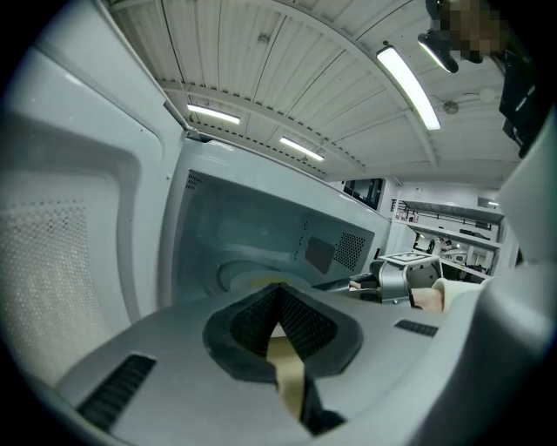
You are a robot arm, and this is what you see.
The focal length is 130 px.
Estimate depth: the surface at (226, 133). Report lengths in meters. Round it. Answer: 3.5 meters
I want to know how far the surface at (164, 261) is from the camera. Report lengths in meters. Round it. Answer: 0.1 meters
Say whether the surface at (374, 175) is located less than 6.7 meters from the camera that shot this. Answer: yes
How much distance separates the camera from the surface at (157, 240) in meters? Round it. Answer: 0.1 meters
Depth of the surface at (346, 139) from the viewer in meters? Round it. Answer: 2.5 meters
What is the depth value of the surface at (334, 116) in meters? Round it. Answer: 2.0 meters
